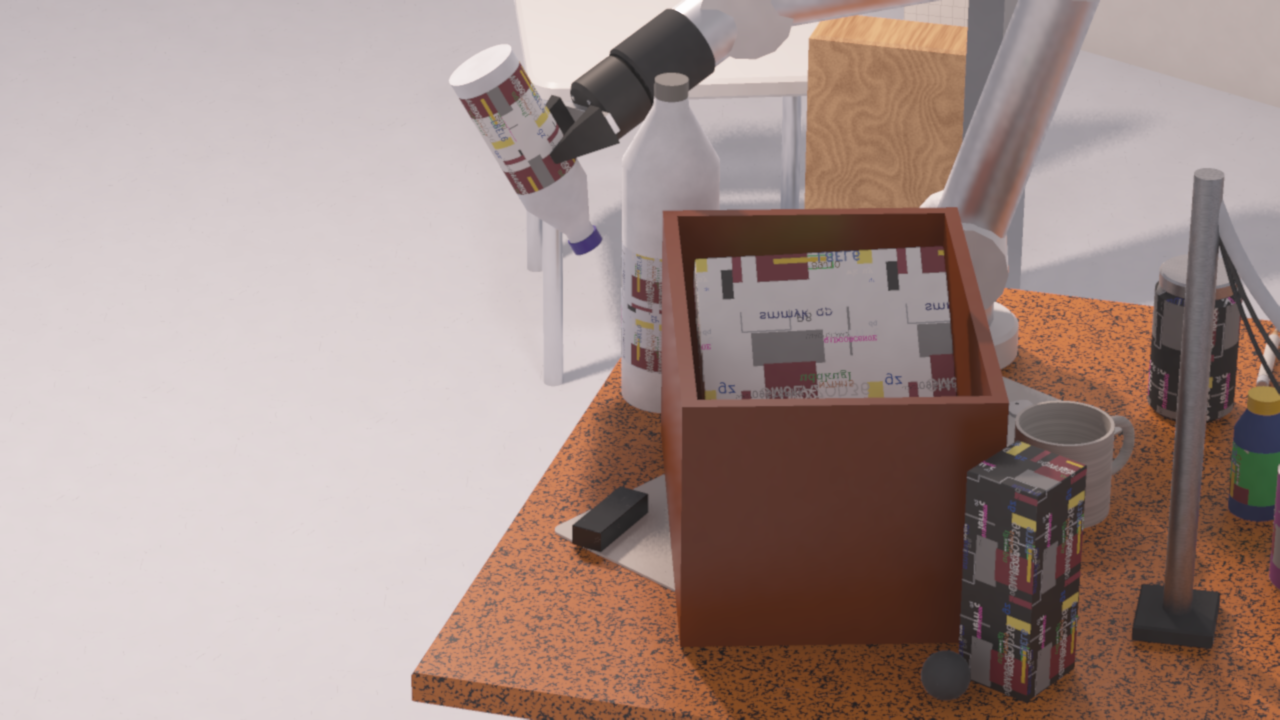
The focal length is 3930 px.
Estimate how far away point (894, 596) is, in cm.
319.2
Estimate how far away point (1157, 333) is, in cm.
355.1
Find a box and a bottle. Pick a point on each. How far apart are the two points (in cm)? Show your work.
Box: at (825, 325), depth ≈ 323.9 cm
Bottle: at (526, 143), depth ≈ 359.2 cm
Offset across the image ≈ 30.8 cm
Depth offset = 359.2 - 323.9 = 35.3 cm
Straight-line distance = √(offset across the image² + depth offset²) = √(30.8² + 35.3²) = 46.8 cm
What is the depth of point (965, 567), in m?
3.124
